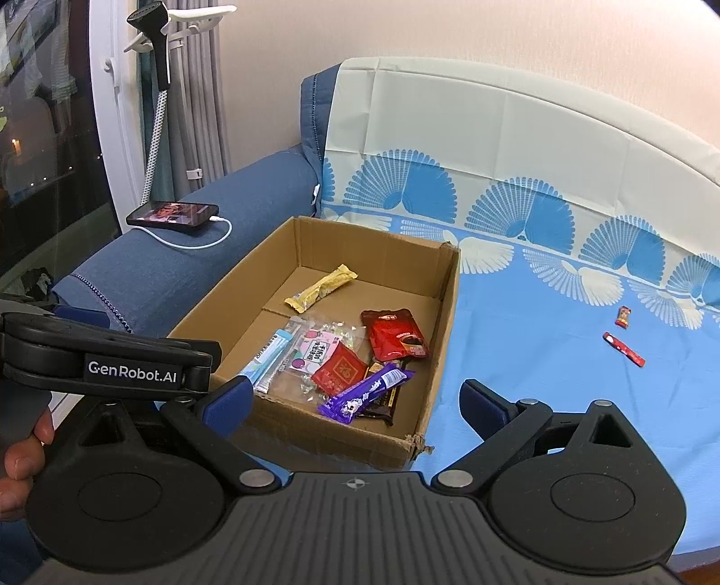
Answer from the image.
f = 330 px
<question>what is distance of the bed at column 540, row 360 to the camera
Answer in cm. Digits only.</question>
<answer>48.3</answer>
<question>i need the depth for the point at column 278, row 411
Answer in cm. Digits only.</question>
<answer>28.4</answer>
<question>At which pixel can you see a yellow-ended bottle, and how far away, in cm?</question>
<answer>no yellow-ended bottle in this image</answer>
